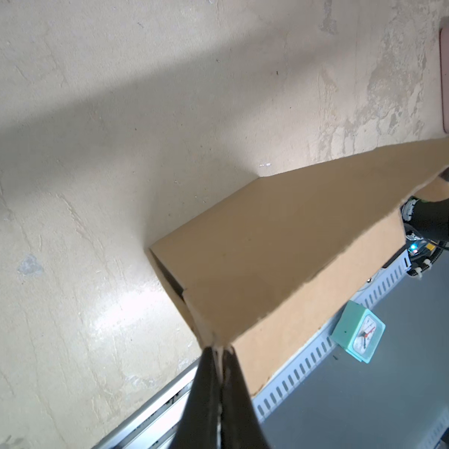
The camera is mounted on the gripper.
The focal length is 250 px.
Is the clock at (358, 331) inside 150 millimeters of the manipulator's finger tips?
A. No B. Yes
A
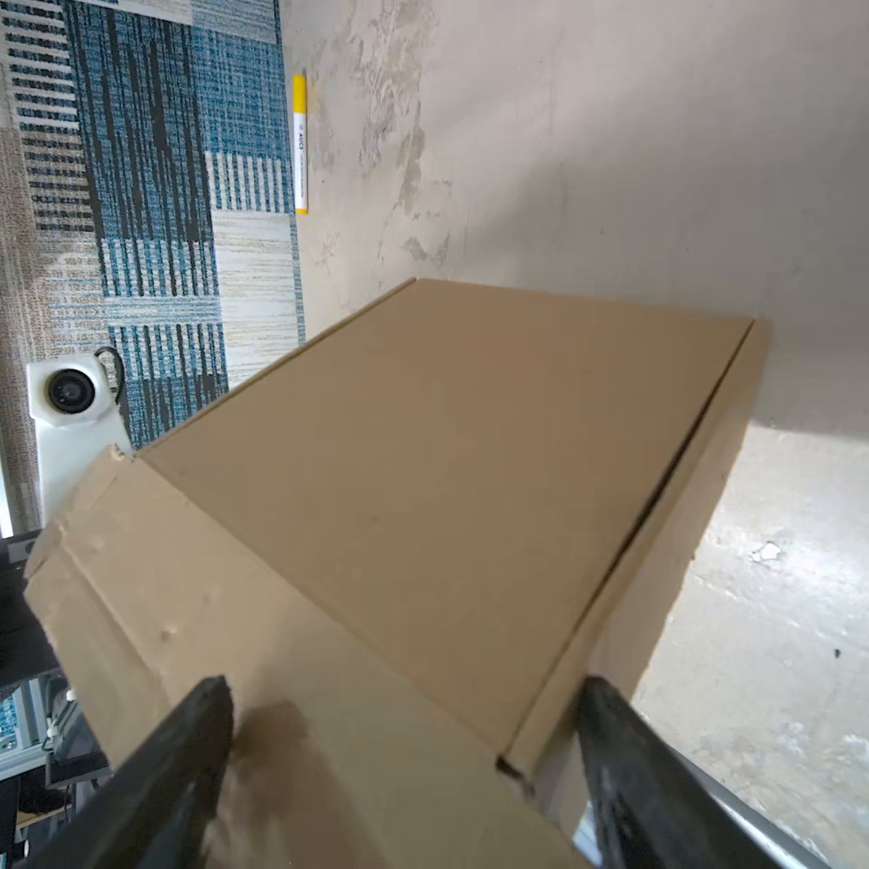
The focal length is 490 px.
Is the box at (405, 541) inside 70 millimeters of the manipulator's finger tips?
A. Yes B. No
A
